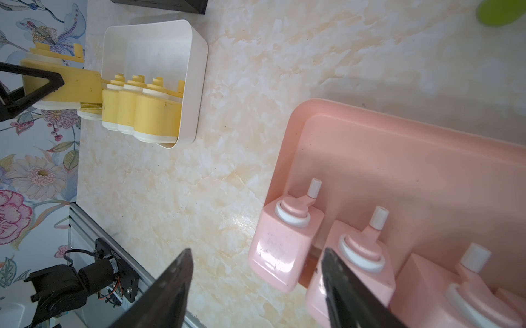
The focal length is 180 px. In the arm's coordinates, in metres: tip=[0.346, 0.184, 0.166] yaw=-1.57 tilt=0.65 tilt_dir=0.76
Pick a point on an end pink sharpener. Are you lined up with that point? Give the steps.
End pink sharpener: pixel (289, 222)
Spot straight below the gripper: (301, 215)
Error right in the picture ≈ -0.010 m
Error up in the picture ≈ -0.006 m
Picture right, in the arm's axes = (cos(yaw), sin(yaw)) = (cos(-1.57), sin(-1.57)) = (0.001, -1.000)
Picture up, in the arm's axes = (-sin(yaw), cos(yaw)) = (1.000, 0.001)
Move = error right × picture right + error up × picture up = -0.010 × (0.001, -1.000) + (-0.006) × (1.000, 0.001) = (-0.006, 0.010) m
New position = tip + move = (0.346, 0.184) + (-0.006, 0.010) = (0.340, 0.194) m
Distance to move = √((-0.006)² + 0.010²) = 0.012 m
Lined up (within 0.02 m)? 0.012 < 0.02, so yes
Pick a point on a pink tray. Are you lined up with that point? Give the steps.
Pink tray: pixel (446, 178)
Spot straight below the gripper: (301, 215)
Error right in the picture ≈ 0.119 m
Error up in the picture ≈ 0.032 m
Picture right, in the arm's axes = (cos(yaw), sin(yaw)) = (cos(-1.57), sin(-1.57)) = (0.001, -1.000)
Picture up, in the arm's axes = (-sin(yaw), cos(yaw)) = (1.000, 0.001)
Move = error right × picture right + error up × picture up = 0.119 × (0.001, -1.000) + 0.032 × (1.000, 0.001) = (0.032, -0.119) m
New position = tip + move = (0.346, 0.184) + (0.032, -0.119) = (0.378, 0.065) m
Distance to move = √(0.032² + (-0.119)²) = 0.123 m
Lined up (within 0.02 m)? 0.123 ≥ 0.02, so no
